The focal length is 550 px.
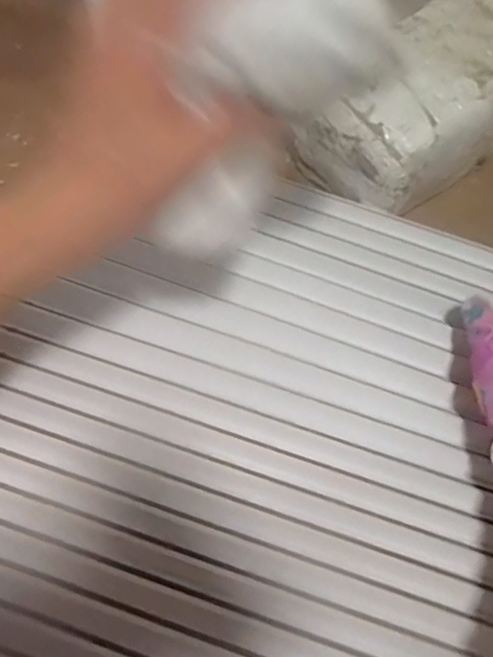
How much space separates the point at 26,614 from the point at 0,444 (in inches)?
4.20

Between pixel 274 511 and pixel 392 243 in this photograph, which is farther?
pixel 392 243

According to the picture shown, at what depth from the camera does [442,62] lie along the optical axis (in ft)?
1.40

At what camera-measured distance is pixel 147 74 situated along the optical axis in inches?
9.05

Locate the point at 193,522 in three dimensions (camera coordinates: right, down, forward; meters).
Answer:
(-0.034, 0.123, 0.335)

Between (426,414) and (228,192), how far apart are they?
0.690 ft

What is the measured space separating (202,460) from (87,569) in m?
0.10

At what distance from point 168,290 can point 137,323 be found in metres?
0.03

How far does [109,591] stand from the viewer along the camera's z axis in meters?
0.32

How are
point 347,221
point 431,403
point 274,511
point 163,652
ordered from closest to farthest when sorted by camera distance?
point 163,652 → point 274,511 → point 431,403 → point 347,221

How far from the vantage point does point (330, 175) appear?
0.47 metres

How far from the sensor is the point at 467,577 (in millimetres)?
327

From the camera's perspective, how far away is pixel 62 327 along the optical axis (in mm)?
384

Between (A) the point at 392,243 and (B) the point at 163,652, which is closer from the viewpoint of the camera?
(B) the point at 163,652

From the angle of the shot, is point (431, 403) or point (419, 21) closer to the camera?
point (431, 403)

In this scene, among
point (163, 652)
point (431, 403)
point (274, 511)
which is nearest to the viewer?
point (163, 652)

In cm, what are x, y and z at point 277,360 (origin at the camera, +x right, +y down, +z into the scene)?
(2.3, 2.4, 39.9)

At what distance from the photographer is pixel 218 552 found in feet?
1.07

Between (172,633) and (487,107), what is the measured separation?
1.389 feet

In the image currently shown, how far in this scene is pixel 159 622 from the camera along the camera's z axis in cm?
30.8

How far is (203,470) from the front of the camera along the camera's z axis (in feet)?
1.16

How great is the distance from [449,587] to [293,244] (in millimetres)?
257

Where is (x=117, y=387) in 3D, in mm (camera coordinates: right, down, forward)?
(-90, 41, 376)
